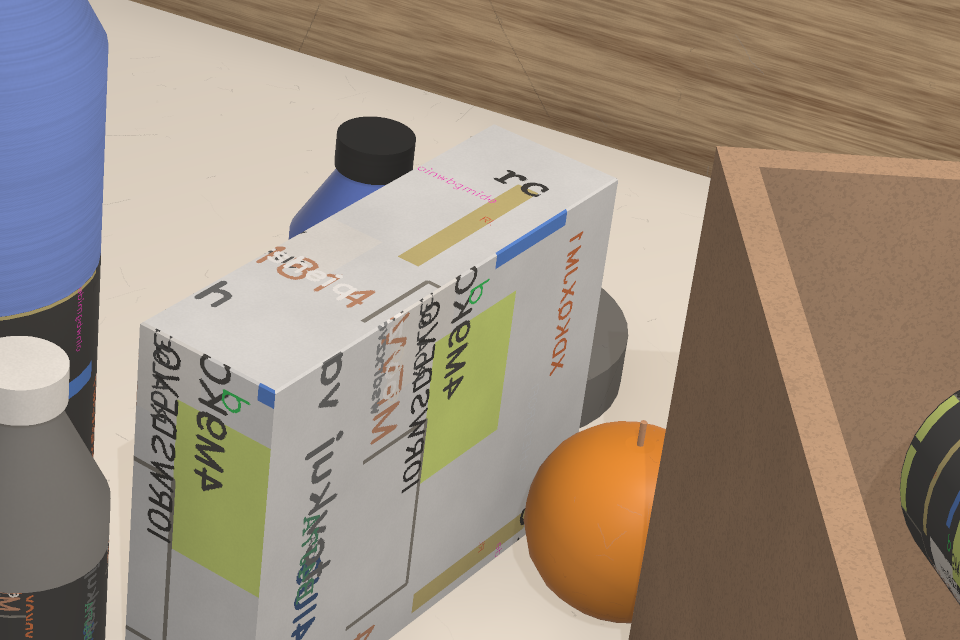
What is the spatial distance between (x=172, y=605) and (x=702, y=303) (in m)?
0.211

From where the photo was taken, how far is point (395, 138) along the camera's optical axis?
0.996 m

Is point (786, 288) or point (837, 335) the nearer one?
point (786, 288)

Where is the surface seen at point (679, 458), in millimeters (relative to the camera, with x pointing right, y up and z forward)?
(67, -47, 888)

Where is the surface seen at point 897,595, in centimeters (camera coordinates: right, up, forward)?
(15.0, -9.9, 94.7)

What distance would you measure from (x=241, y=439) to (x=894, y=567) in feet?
0.808

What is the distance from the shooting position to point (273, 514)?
863mm

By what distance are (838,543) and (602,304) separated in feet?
1.532

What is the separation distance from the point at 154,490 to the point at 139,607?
2.08 inches

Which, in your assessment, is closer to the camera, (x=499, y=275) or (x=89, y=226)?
(x=89, y=226)

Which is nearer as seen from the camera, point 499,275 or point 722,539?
point 722,539

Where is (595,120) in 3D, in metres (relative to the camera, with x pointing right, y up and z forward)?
(0.057, 0.099, 1.309)

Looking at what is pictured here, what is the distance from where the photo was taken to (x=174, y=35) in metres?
1.363

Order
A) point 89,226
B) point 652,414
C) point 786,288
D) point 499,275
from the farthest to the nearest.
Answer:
1. point 652,414
2. point 499,275
3. point 89,226
4. point 786,288

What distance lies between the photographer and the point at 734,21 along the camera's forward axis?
49.29 inches

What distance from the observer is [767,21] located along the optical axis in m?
1.245

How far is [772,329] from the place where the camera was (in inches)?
30.08

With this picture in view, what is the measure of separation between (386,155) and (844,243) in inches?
7.83

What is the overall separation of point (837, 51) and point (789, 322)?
49.2 centimetres

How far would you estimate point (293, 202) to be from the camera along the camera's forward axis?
123.3 centimetres

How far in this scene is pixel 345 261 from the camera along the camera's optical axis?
904 mm

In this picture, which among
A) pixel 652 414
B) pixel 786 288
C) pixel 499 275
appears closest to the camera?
pixel 786 288

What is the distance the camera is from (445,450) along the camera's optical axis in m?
0.947
